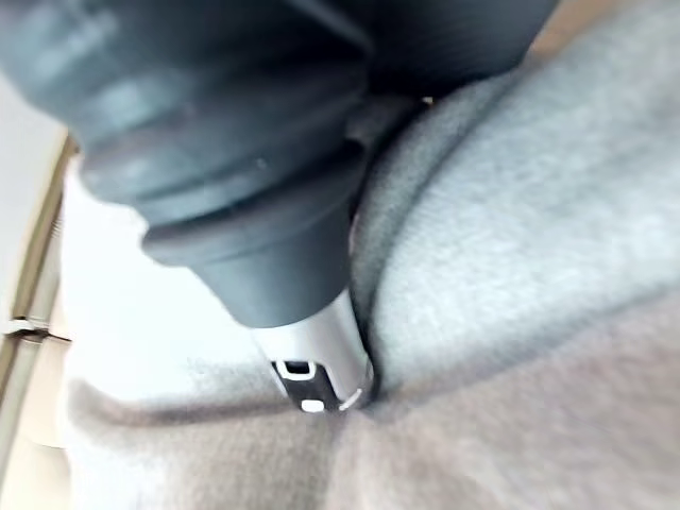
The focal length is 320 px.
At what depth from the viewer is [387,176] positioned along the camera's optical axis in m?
0.071

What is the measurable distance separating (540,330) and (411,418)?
0.096ft

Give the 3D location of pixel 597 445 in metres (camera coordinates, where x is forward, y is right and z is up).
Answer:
(0.048, 0.041, -0.027)

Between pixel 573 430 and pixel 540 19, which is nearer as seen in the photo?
pixel 573 430

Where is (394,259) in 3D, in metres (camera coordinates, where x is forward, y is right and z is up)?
(0.069, 0.014, 0.002)

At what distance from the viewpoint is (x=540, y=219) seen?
63 mm

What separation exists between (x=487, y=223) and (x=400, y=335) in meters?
0.029

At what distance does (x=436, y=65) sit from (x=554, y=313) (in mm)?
58

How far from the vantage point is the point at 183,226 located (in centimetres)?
5.1

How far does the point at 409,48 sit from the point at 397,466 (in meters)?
0.084

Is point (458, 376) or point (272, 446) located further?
point (272, 446)

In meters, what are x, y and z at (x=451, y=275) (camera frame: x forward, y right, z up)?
(0.064, 0.024, -0.002)

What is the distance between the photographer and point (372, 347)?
0.247 feet

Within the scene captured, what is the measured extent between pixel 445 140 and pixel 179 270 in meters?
0.083

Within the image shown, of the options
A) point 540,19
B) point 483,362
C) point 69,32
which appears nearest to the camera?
point 69,32

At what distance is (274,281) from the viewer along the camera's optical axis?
80 millimetres

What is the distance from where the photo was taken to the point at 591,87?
2.62 inches

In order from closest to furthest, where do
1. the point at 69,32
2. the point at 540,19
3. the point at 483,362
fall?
the point at 69,32 < the point at 483,362 < the point at 540,19

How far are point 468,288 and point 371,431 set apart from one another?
0.123 feet

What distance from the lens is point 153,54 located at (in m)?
0.037

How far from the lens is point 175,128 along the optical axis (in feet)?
0.137

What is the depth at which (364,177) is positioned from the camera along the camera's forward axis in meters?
0.071

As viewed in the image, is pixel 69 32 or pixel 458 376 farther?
pixel 458 376
